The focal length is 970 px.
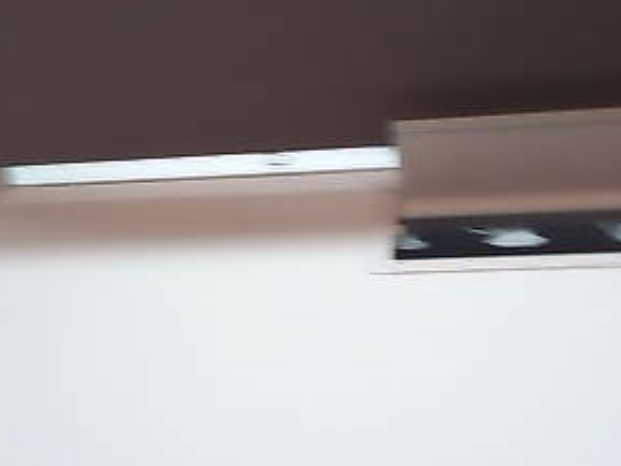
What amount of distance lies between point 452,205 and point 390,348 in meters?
0.176

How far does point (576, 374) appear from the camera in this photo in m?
0.476

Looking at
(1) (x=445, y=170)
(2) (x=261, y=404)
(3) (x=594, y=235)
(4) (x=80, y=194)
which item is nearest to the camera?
(2) (x=261, y=404)

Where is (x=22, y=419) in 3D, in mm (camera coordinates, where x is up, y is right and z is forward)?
(-92, -143, 492)

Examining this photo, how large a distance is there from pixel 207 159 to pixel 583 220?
0.304m

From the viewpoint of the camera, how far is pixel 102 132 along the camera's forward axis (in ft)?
2.354

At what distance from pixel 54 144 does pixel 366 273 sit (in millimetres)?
279

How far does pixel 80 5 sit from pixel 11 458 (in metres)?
0.331

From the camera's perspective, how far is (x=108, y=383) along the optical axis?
0.512 metres

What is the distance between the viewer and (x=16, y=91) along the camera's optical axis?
0.709 metres

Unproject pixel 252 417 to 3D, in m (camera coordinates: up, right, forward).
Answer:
(-0.088, -0.028, 0.472)

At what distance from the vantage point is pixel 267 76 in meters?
0.677

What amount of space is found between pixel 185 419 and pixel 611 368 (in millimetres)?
208

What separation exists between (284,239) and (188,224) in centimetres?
7.8

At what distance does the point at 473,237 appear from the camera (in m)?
0.615

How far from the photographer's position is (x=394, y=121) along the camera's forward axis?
2.234 ft

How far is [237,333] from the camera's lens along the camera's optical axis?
1.779ft

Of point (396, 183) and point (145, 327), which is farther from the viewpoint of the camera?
point (396, 183)

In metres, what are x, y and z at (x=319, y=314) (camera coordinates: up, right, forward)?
(-0.046, 0.005, 0.552)

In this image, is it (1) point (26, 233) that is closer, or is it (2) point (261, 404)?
(2) point (261, 404)

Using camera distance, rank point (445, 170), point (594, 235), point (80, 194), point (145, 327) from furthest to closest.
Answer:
point (80, 194) → point (445, 170) → point (594, 235) → point (145, 327)

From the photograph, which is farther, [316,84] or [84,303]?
[316,84]

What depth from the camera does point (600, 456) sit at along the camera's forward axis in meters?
0.421
